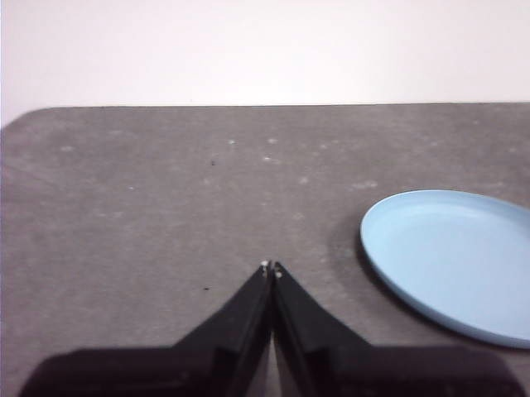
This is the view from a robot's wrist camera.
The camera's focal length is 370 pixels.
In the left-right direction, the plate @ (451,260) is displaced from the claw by 16.4 cm right.
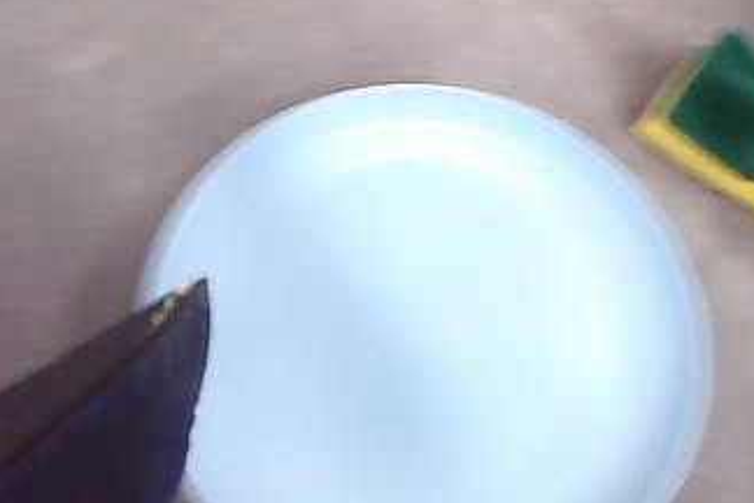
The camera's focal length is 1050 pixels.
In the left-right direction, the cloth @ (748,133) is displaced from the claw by 10.8 cm right.
